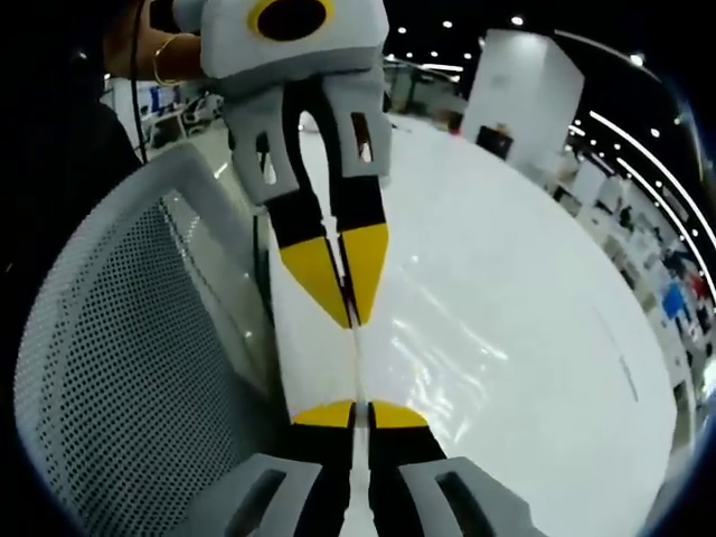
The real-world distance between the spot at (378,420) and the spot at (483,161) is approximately 1133 mm.
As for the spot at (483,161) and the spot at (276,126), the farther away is the spot at (483,161).
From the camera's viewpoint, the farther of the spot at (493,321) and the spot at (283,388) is the spot at (493,321).
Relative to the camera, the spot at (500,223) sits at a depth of 435 mm.
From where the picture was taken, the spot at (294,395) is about 171 mm away.
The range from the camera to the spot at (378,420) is 85 mm.
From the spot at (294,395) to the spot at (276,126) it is 182 mm.
